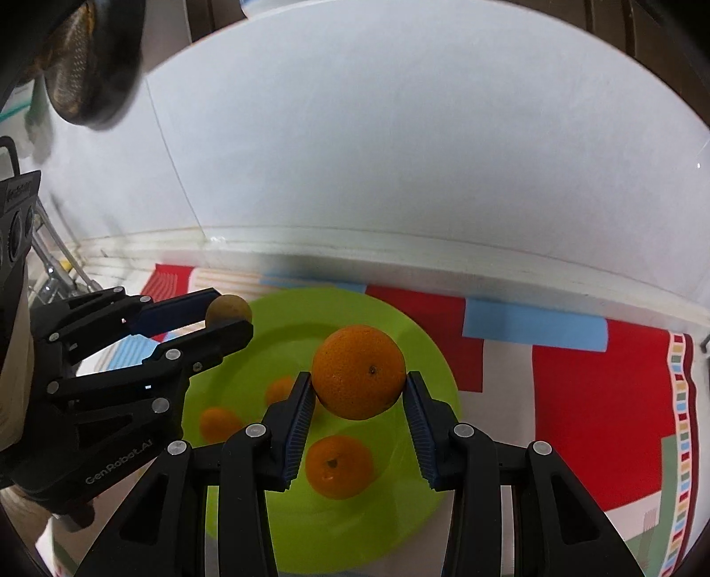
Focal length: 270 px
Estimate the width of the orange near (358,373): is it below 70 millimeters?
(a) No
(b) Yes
b
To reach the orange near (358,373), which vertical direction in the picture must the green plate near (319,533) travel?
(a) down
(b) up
b
